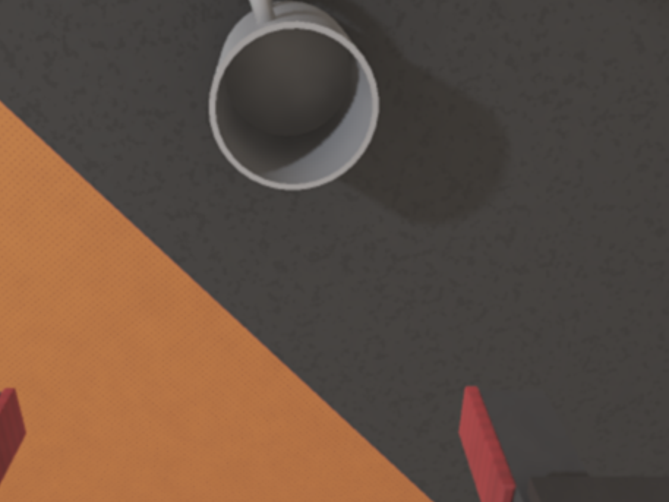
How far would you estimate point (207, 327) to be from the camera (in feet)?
4.779

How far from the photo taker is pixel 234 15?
402 mm

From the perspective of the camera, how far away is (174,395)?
60.33 inches

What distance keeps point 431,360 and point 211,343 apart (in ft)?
3.329

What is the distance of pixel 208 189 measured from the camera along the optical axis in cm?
45.1

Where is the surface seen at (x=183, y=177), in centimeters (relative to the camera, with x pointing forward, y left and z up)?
(44.5, 10.3, 5.0)

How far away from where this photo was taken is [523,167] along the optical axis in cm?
46.8

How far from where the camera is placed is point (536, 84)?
0.442 m

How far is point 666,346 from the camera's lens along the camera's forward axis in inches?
21.65

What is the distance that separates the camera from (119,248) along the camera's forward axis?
135.0cm

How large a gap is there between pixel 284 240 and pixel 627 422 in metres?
0.342

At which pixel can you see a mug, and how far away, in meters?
[290,91], 0.423 meters

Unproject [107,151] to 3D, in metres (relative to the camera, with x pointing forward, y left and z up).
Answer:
(0.431, 0.152, 0.067)
